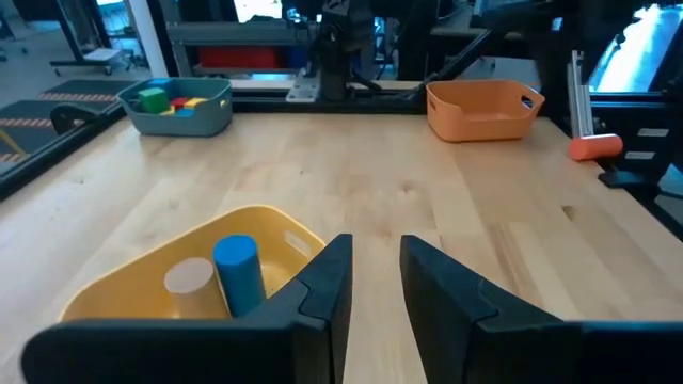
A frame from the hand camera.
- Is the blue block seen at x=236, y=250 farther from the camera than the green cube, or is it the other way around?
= green cube
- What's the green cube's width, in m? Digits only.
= 0.037
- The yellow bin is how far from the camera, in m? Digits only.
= 0.238
